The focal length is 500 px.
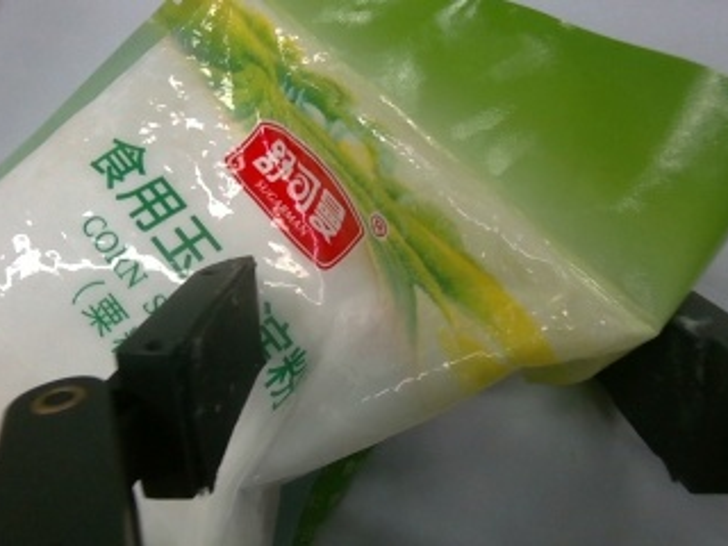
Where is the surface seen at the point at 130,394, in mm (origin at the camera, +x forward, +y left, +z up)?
(68, 31, -16)

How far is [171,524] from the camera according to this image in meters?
0.09

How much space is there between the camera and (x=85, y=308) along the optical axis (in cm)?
10.9

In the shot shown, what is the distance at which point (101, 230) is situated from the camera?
4.92 inches

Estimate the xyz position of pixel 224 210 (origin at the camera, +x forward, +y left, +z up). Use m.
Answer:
(0.100, 0.028, 0.012)

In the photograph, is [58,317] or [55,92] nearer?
[58,317]

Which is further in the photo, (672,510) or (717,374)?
(672,510)

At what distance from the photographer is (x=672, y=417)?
0.07 meters

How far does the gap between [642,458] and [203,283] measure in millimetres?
96

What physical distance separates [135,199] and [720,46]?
14.2cm

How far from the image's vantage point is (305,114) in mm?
98

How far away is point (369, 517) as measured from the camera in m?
0.12

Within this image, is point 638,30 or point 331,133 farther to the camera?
point 638,30

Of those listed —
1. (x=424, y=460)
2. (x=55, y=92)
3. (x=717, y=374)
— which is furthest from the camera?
(x=55, y=92)

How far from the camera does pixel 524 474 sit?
0.11 m

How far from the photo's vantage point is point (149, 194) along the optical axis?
10.6 centimetres

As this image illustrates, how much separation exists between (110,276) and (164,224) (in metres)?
0.02

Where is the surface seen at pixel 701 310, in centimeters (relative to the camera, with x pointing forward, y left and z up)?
(7.3, -5.3, -0.6)

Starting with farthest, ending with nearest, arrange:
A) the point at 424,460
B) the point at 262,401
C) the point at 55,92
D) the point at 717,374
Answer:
the point at 55,92 → the point at 424,460 → the point at 262,401 → the point at 717,374

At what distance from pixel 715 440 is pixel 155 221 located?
0.362 feet

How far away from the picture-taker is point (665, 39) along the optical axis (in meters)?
0.12

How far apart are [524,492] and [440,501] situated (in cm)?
1.9
